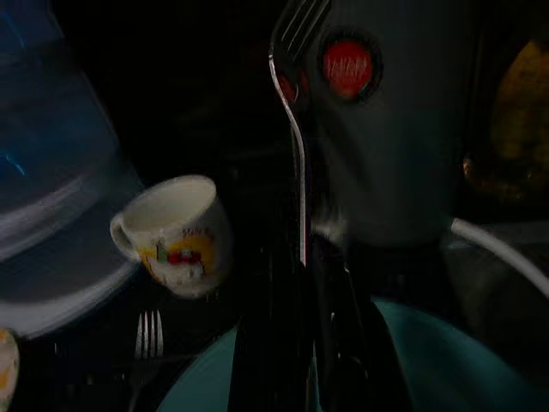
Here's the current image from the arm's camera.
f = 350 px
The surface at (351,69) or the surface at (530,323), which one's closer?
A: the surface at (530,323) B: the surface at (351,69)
B
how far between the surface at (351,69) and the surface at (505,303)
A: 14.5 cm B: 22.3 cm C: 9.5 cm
B
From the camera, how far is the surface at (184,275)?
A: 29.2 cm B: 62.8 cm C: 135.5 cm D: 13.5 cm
A
